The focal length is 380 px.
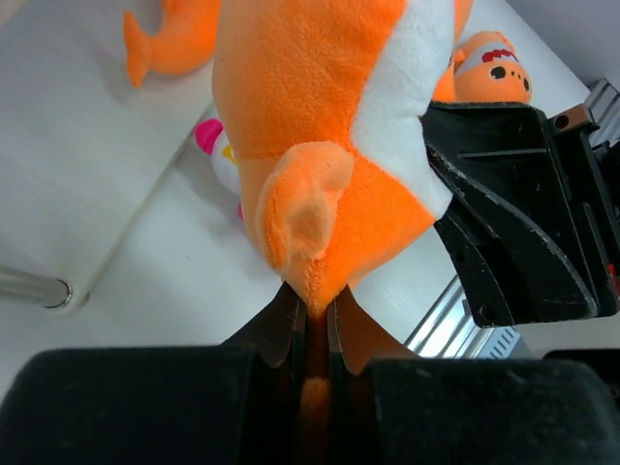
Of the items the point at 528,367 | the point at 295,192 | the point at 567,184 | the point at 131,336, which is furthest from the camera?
the point at 131,336

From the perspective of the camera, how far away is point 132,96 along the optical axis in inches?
16.17

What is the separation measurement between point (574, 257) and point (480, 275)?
0.040 meters

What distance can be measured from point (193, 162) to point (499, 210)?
1.322 feet

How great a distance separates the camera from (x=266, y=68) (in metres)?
0.110

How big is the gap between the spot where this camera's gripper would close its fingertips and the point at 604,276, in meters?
0.122

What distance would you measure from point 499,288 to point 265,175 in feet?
0.420

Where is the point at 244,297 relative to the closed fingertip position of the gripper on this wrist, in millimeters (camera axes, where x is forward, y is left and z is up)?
(309, 86, -59)

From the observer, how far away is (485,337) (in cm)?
53.2

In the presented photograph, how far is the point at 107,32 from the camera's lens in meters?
0.419

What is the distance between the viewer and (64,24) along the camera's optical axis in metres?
0.408

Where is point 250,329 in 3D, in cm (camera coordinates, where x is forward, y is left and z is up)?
(8.8, 1.5, -2.3)

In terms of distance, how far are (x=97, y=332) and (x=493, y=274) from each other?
403 mm

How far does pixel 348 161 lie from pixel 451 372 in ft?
0.276

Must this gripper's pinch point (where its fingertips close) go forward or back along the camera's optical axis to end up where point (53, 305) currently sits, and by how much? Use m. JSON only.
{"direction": "forward", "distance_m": 0.189}

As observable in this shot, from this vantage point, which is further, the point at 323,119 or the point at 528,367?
the point at 323,119

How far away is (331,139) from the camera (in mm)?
111

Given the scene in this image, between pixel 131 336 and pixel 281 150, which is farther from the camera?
pixel 131 336

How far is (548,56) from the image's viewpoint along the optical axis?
71.6 centimetres

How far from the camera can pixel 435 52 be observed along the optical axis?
111 mm

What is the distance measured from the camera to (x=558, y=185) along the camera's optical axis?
0.165 metres

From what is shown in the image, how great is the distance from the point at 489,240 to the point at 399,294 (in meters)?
0.349

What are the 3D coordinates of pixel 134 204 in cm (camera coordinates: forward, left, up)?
(38.6, 18.6, 2.9)

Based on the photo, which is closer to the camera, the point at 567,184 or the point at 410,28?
the point at 410,28

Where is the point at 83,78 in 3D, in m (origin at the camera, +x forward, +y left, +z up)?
(0.401, 0.248, 0.165)

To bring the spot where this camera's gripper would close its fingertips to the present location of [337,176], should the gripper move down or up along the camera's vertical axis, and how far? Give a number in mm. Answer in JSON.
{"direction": "up", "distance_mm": 35}

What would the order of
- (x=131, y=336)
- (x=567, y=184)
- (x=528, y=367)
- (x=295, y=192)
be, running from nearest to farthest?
(x=528, y=367) < (x=295, y=192) < (x=567, y=184) < (x=131, y=336)
